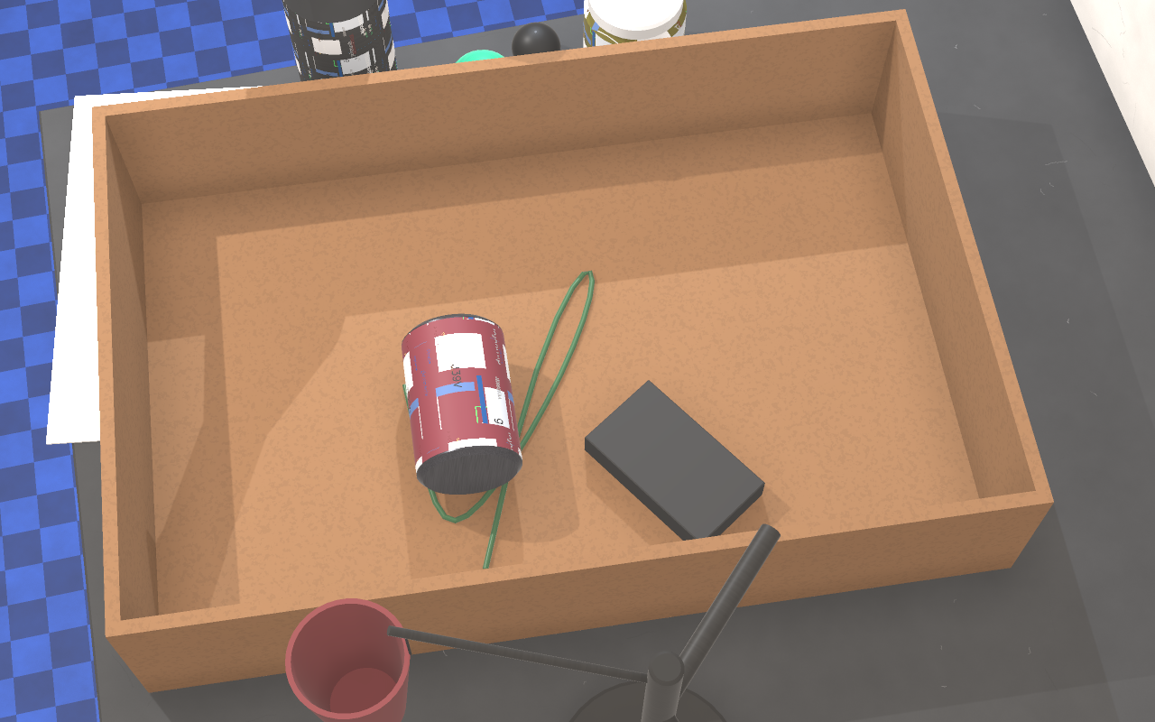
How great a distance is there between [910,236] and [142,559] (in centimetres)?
61.3

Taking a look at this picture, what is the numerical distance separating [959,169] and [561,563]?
0.50m

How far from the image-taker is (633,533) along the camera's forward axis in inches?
47.19

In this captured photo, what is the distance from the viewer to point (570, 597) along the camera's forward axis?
1.10 metres

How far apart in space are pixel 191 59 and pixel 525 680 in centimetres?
154.0

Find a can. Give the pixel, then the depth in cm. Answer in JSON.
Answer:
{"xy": [460, 404], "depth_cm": 116.1}

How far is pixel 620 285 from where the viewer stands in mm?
1291

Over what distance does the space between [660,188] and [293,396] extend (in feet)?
1.08

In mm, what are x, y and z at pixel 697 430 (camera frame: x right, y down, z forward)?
(85, 50, 1210)

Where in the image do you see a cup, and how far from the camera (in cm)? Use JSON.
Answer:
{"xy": [349, 663], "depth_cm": 98.1}

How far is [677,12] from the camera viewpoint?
1297mm

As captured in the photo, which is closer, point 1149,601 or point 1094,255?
point 1149,601

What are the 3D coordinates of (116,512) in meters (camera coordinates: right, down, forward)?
(-0.292, 0.096, 1.079)

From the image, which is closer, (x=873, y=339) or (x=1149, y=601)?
(x=1149, y=601)

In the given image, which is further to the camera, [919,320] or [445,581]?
[919,320]

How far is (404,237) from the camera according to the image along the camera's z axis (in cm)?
130.9

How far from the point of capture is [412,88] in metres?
1.25

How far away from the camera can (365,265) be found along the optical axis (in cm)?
129.8

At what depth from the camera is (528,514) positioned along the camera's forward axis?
1205 mm
